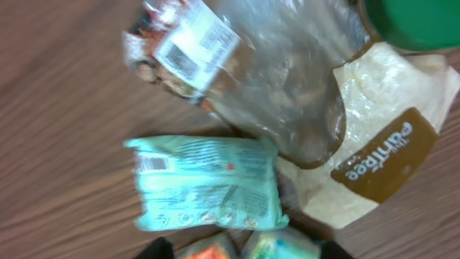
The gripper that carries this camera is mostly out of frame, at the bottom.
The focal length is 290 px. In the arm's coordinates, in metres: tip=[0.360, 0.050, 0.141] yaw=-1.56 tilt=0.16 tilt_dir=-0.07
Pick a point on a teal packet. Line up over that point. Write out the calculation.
Teal packet: pixel (207, 184)
Where the gripper would land: (252, 152)
Gap right in the picture ~ -0.033 m
Gap up in the picture ~ -0.028 m
Picture right, in the arm's axes = (cos(yaw), sin(yaw)) = (cos(-1.56), sin(-1.56)) = (0.011, -1.000)
Picture up, in the arm's axes = (-sin(yaw), cos(yaw)) = (1.000, 0.011)
Move = gap right * picture right + gap up * picture up = -0.033 * (0.011, -1.000) + (-0.028) * (1.000, 0.011) = (-0.028, 0.033) m
Goal = tip + move = (0.360, 0.050) + (-0.028, 0.033) = (0.332, 0.083) m
Length of the move = sqrt((-0.028)**2 + 0.033**2) = 0.043 m
Lined up already (within 0.02 m)? 0.043 >= 0.02, so no
